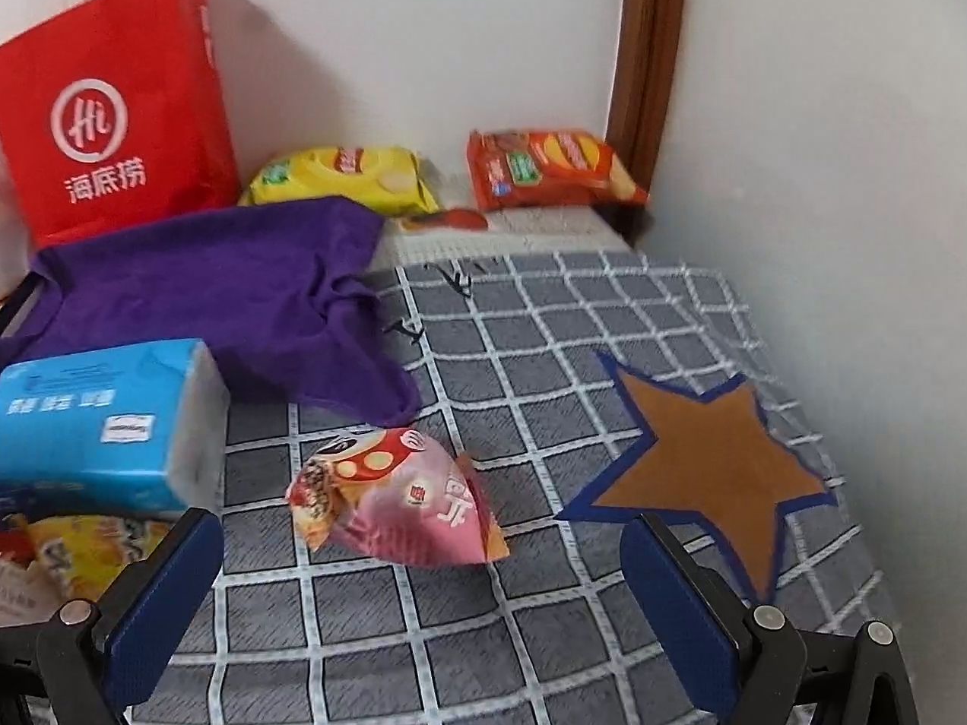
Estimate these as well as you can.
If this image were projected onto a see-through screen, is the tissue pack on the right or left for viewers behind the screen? right
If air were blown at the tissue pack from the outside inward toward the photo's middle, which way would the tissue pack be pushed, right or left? right
